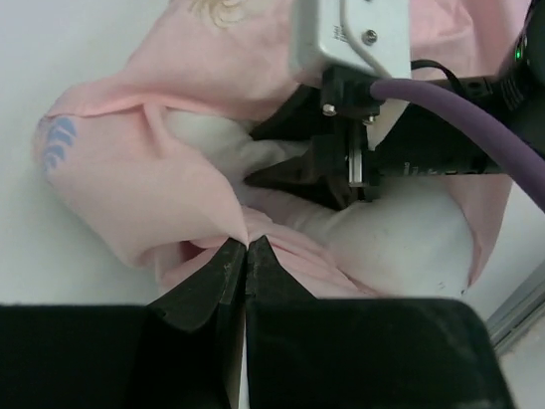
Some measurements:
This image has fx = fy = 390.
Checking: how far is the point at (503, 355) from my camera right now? 455 millimeters
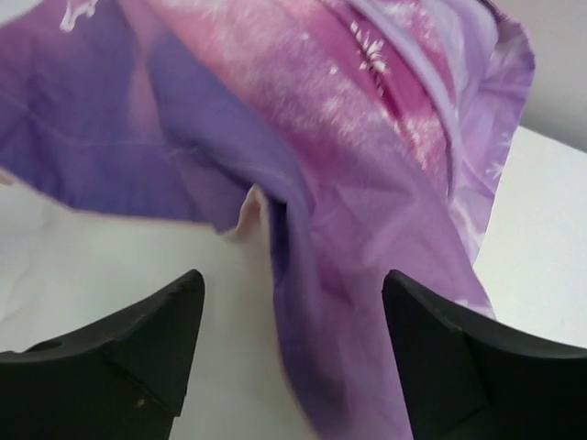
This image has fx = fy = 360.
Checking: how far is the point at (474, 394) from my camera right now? 71 millimeters
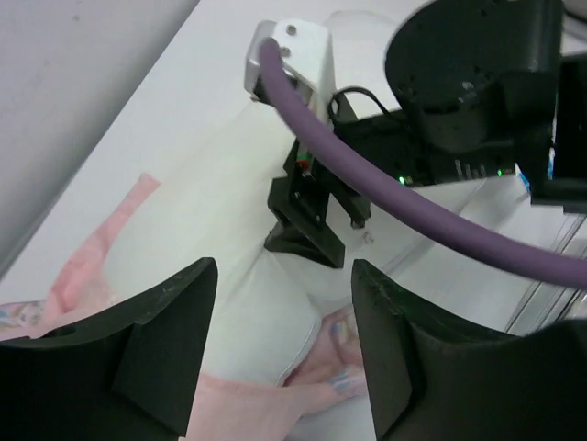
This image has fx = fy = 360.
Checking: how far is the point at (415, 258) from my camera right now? 504 millimeters
